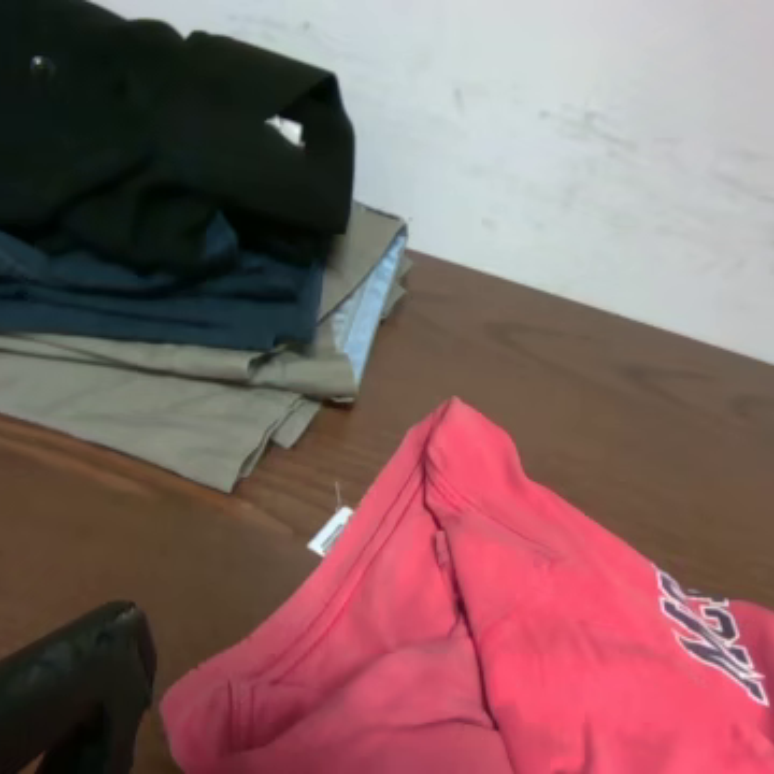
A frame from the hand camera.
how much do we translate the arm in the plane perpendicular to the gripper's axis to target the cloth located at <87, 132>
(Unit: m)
Left: 0.203 m / up: 0.034 m.
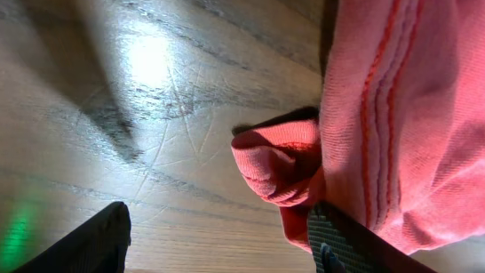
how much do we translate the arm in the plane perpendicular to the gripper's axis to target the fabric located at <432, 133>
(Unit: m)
Right: 0.066 m / up: 0.028 m.
